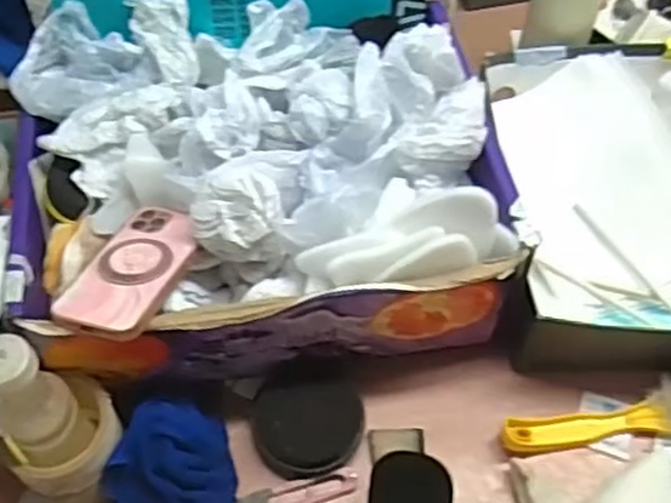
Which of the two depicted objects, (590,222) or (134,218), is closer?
(134,218)

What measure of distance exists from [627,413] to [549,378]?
67 millimetres

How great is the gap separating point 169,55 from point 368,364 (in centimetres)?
32.4

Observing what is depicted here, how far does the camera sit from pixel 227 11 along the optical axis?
72.6 cm

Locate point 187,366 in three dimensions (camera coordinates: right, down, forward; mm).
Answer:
(-124, 96, 667)

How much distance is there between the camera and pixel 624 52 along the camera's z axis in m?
0.833

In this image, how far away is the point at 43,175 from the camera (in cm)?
68.9

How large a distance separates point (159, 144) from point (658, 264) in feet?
1.517

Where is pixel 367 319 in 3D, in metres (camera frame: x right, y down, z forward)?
(0.024, 0.054, 0.652)

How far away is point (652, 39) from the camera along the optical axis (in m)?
0.847

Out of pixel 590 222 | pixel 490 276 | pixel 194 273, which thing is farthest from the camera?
pixel 590 222

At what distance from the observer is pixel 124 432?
0.634 metres

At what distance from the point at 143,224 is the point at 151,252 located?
44mm

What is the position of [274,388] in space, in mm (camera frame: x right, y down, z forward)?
(-52, 117, 690)

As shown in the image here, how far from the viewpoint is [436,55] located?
65.5 centimetres

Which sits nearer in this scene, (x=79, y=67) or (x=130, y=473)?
(x=130, y=473)

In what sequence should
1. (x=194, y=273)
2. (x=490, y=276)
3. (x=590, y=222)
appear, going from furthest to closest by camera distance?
(x=590, y=222), (x=194, y=273), (x=490, y=276)

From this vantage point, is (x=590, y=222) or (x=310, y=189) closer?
(x=310, y=189)

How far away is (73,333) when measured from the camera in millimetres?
586

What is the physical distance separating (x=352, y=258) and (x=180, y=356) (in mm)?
171

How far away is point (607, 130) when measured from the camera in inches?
31.47

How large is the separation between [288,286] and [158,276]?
0.104 metres

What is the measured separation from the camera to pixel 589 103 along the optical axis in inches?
31.94
